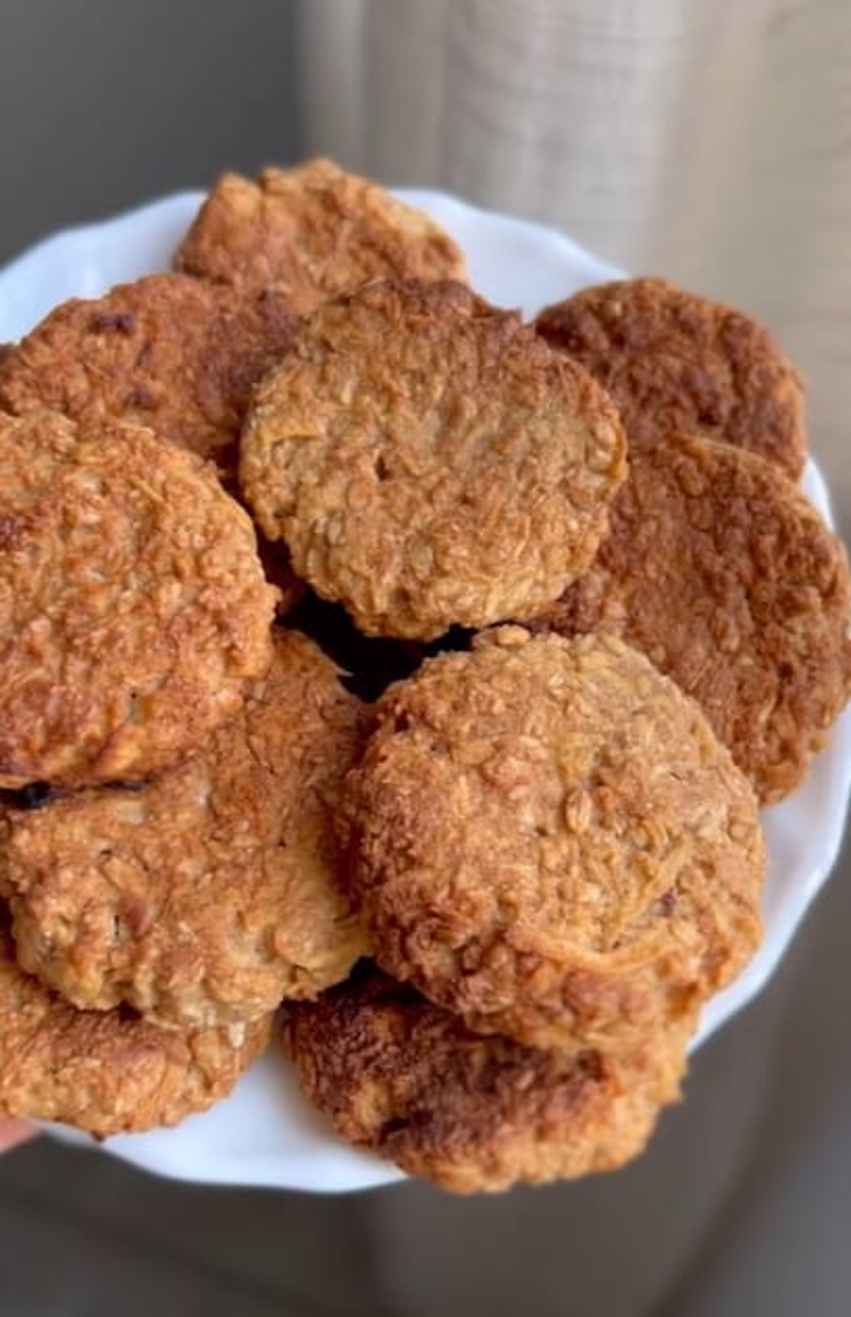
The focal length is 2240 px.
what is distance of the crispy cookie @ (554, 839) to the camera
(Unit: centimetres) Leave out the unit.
36.8
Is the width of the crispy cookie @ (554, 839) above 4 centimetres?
yes
